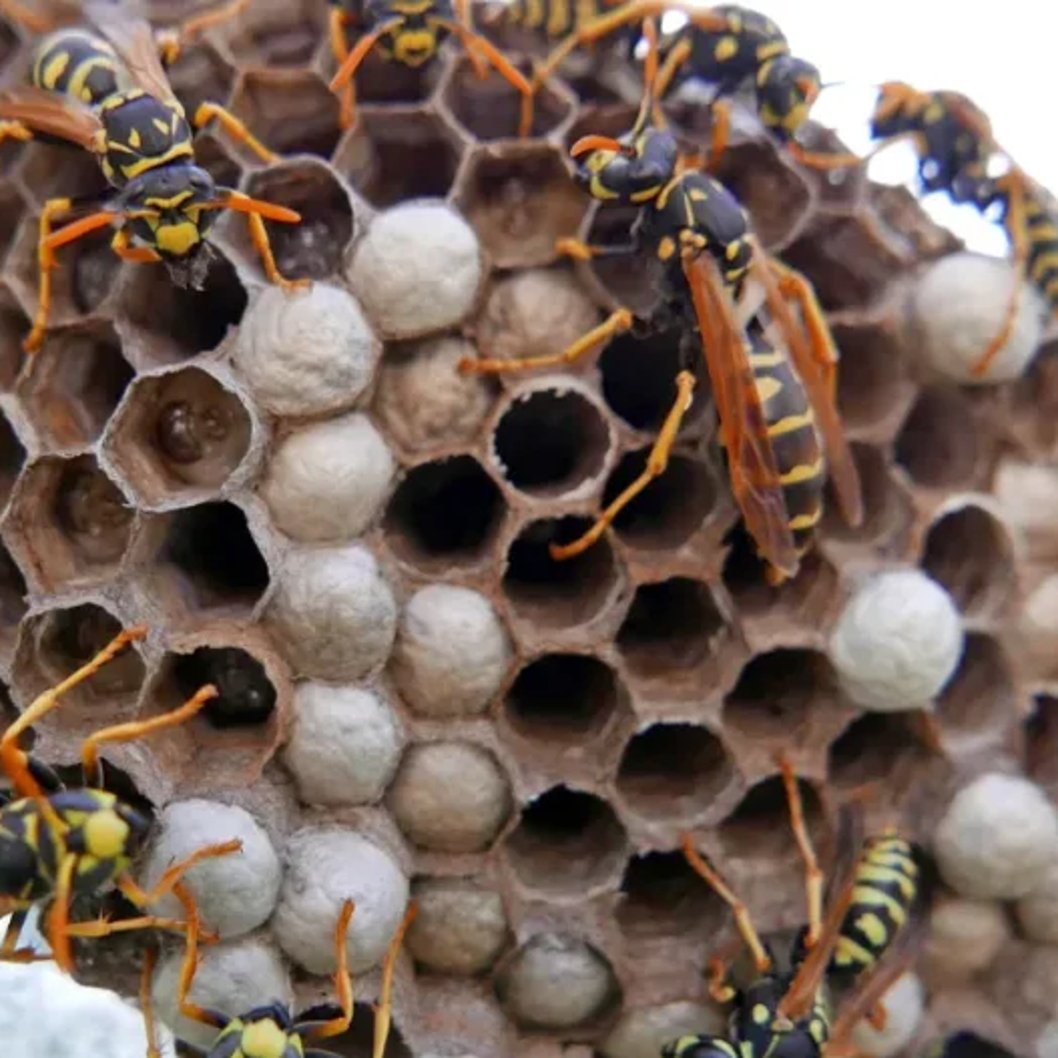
How far into the scene is the hexagonal cell located at (177,436), counting from the camera? [cm] Digits only.
=> 8.0
What distance separates the black and yellow striped wasp located at (735,360) from the camera? [cm] Digits only.
=> 7.6
How far back from the lens is point (259,898)? [cm] Digits only.
=> 7.5
